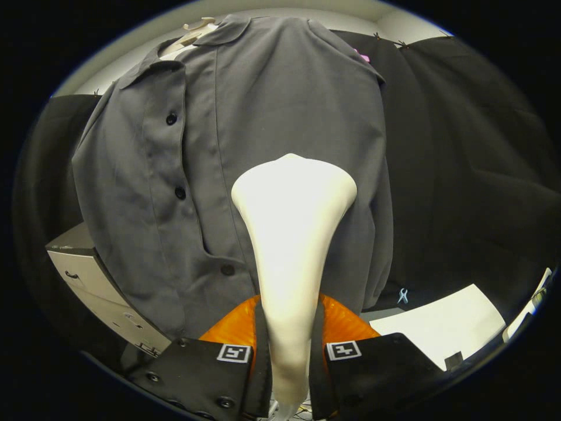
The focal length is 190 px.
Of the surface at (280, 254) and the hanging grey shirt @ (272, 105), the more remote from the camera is the hanging grey shirt @ (272, 105).
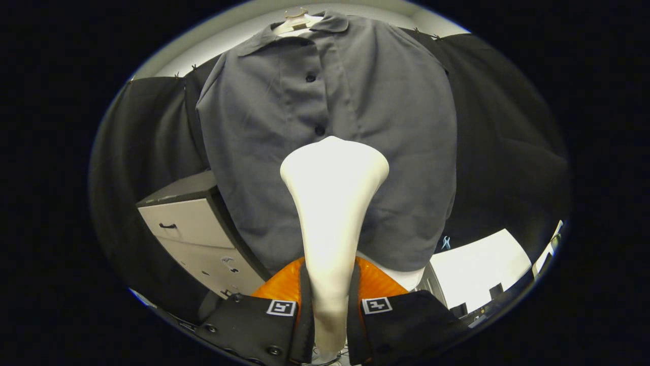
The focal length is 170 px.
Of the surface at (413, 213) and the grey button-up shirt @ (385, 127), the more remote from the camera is the surface at (413, 213).
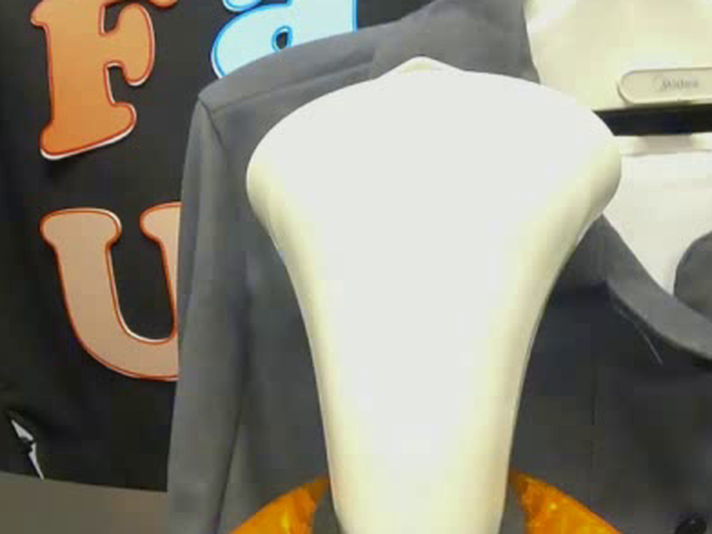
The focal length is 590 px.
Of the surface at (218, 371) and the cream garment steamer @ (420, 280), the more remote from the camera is the surface at (218, 371).
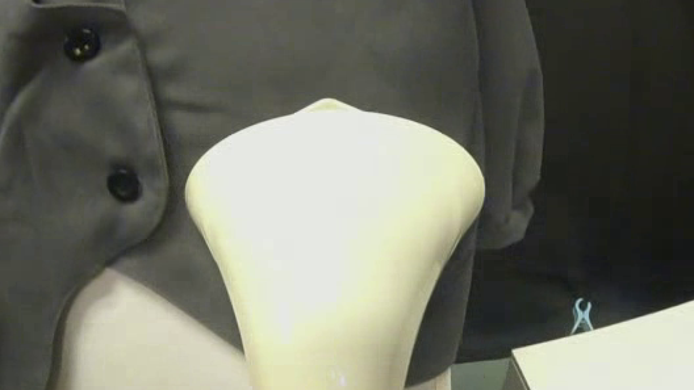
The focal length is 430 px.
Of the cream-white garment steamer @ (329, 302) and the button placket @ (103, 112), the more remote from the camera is the button placket.
